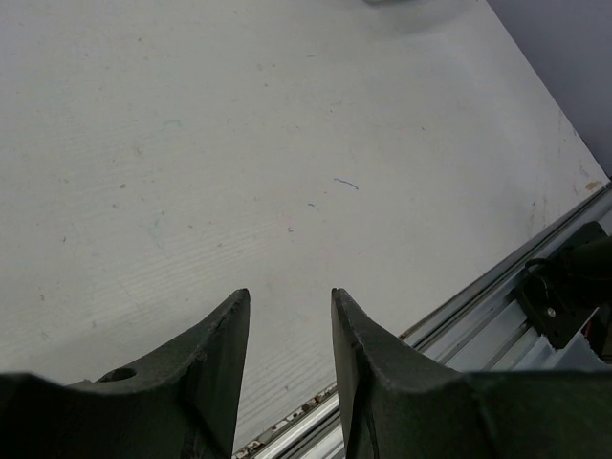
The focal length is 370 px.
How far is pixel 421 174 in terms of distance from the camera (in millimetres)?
378

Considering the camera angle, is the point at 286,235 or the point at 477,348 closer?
the point at 286,235

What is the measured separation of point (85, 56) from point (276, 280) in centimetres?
21.9

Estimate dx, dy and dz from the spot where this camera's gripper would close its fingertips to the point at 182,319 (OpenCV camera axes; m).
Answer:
(-0.075, 0.032, 0.090)

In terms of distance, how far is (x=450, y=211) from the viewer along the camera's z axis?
0.377 metres

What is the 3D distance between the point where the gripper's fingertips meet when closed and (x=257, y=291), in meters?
0.123

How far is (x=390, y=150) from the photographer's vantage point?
37.2 centimetres

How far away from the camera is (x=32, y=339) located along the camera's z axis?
203mm

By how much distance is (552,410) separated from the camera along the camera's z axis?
0.032 metres

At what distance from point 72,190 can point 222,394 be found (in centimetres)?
20.8

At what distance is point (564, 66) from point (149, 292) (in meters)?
0.680

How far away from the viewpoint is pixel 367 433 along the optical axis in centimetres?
6.7

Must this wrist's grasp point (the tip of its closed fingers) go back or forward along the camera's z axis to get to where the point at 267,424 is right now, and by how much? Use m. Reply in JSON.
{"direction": "forward", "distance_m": 0.089}

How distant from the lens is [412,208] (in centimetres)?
35.7

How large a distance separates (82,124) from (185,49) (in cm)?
11.3

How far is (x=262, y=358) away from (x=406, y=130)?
274mm

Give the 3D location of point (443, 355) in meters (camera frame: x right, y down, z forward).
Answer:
(0.109, 0.102, 0.309)

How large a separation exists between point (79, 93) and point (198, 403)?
0.273 m

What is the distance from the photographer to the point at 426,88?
17.09 inches

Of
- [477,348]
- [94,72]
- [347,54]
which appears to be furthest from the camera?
[347,54]

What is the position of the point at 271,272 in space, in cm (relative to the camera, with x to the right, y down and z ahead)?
(-3.0, 2.9, 27.5)

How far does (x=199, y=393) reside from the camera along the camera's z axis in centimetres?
7.4

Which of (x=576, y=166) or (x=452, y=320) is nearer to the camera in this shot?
(x=452, y=320)

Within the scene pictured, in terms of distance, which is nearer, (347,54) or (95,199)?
(95,199)

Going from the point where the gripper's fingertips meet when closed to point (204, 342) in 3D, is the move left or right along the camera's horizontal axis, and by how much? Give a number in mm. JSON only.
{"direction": "left", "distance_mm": 18}

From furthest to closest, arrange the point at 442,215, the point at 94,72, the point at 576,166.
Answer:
the point at 576,166 > the point at 442,215 > the point at 94,72

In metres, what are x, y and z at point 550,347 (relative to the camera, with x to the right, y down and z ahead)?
(0.231, 0.111, 0.357)
